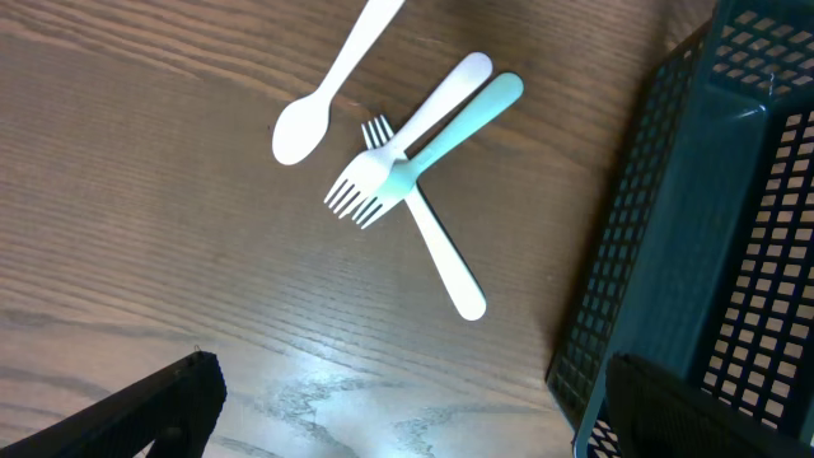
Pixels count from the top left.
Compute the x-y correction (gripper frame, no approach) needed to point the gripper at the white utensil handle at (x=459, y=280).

1.5 inches right, then 3.8 inches down

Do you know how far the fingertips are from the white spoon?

9.4 inches

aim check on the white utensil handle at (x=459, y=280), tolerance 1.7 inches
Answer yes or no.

No

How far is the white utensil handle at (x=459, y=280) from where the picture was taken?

12.0 inches

